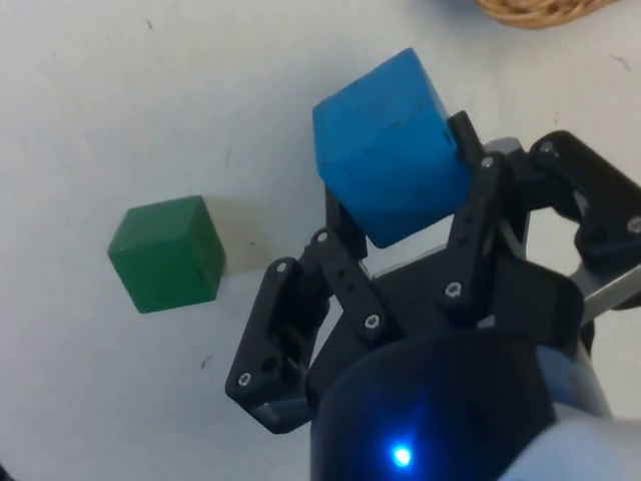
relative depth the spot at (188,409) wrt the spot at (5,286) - 6.5 cm
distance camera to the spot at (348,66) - 33.9 cm
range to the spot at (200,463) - 53.5 cm
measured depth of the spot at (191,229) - 35.6 cm
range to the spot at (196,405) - 49.4 cm
